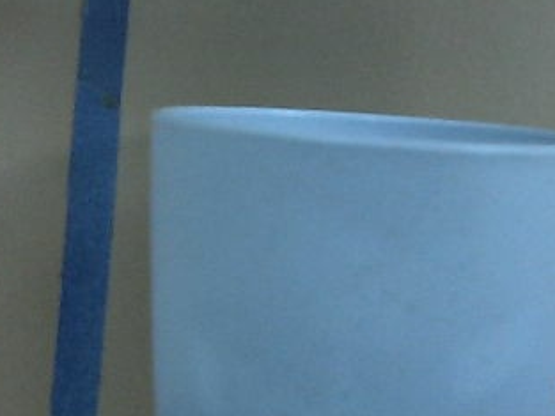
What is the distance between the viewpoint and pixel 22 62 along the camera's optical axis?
0.603 ft

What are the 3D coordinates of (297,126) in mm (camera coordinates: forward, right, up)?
(189, 5, 19)

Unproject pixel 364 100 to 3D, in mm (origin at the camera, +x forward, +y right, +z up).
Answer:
(192, 20, 25)

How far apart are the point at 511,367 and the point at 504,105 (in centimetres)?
6.2

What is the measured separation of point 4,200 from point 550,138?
0.127 metres

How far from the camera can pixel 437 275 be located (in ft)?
0.571

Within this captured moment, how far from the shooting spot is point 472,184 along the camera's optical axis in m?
0.175

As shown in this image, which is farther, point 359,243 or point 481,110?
point 481,110

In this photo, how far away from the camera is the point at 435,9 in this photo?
19.3cm

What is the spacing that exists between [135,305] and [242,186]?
0.039 metres

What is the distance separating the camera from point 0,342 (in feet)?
0.610

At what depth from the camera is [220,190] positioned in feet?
0.576

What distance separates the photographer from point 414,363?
0.575 ft

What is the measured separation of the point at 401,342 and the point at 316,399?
21 mm

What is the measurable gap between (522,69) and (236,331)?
0.093 m

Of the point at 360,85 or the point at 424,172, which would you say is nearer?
the point at 424,172

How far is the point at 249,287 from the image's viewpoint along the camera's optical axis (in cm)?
17.4

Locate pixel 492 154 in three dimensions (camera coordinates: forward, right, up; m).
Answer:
(0.176, 0.047, 0.012)

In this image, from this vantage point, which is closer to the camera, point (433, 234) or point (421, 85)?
point (433, 234)

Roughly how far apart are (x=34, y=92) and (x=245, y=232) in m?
0.057

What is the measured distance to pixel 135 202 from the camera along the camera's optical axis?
0.188 metres
